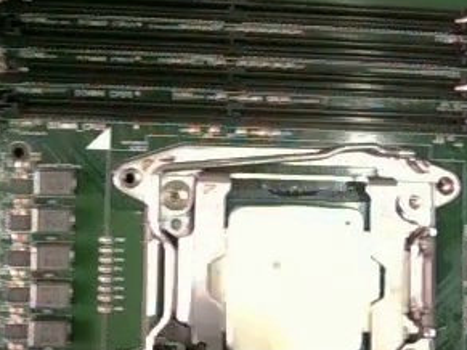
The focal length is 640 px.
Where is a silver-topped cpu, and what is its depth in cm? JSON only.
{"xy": [300, 281], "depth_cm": 18.1}
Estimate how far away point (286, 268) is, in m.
0.180
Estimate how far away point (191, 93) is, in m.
0.188
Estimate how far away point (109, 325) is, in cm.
18.4
